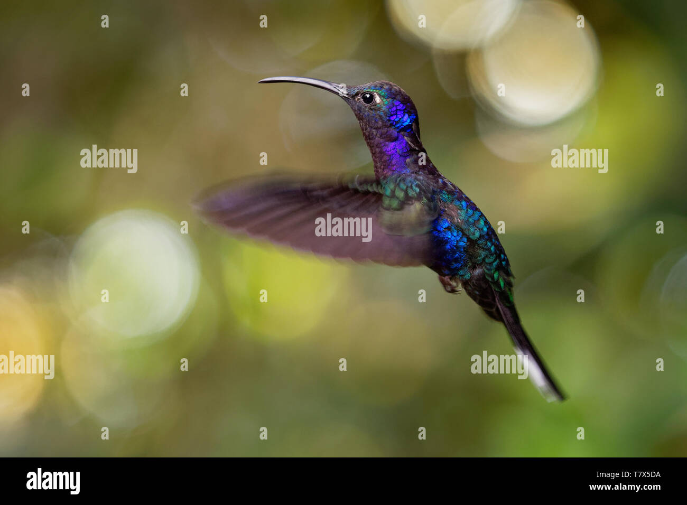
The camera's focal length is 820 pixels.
Prompt: For this image, determine the depth of the hummingbird at (389,212). [millimeters] A rough figure will do.
Response: About 250 mm.

Prompt: Please tell me the depth of point (336,194) as seen from the camera. [millimeters] A rough figure will do.
Response: About 248 mm.

Prompt: Along the viewing direction, how far away is point (392,153) (millimeters)? A rough figure will do.
Response: About 253 mm.

Prompt: What's the distance to point (484,259) from the camera position (millimeters)? A rough figure will do.
Response: About 273 mm.

Prompt: How far away does point (346,252) sit from the point where this was shot (millimeters)? A rough figure will do.
Response: About 240 mm.

